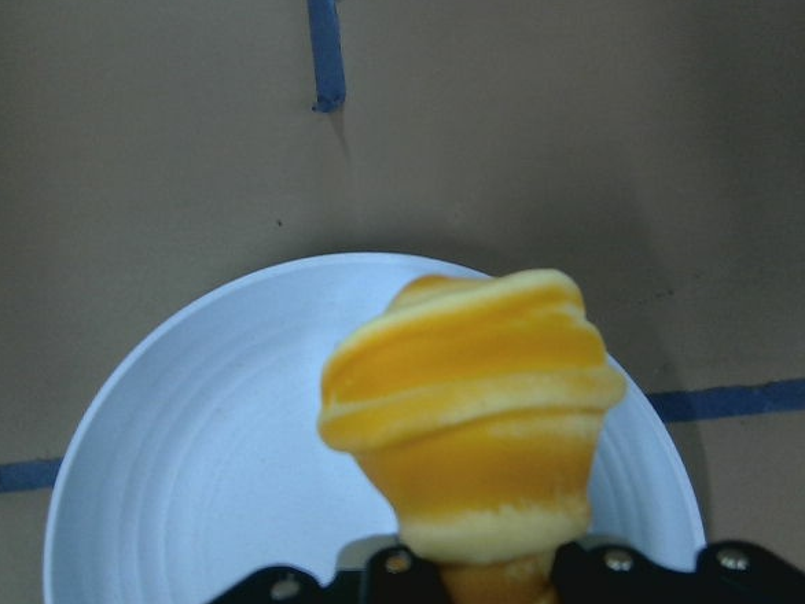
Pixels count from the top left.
Determine how far the end effector tips are from the cream plate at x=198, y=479.
I'd put it at 10.4 cm.
